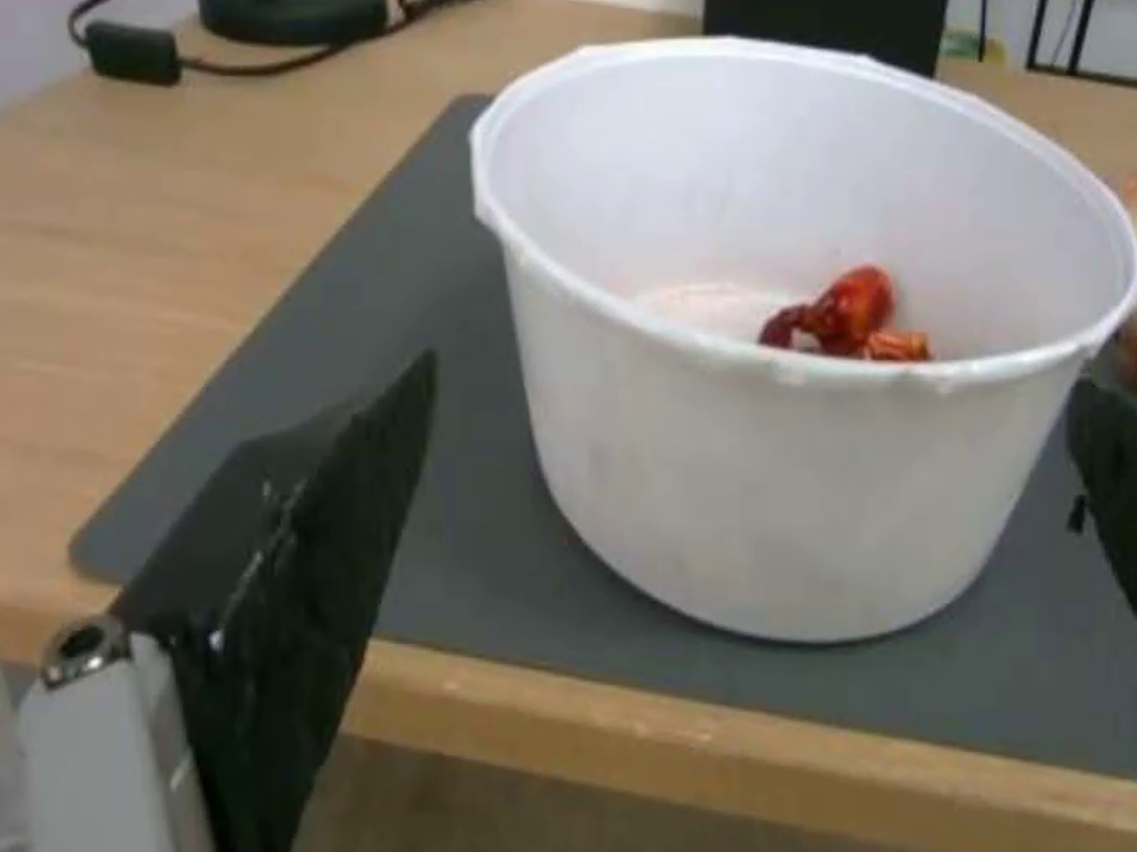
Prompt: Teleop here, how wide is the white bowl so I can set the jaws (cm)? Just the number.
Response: 20.0

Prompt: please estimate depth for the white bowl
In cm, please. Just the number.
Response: 24.1

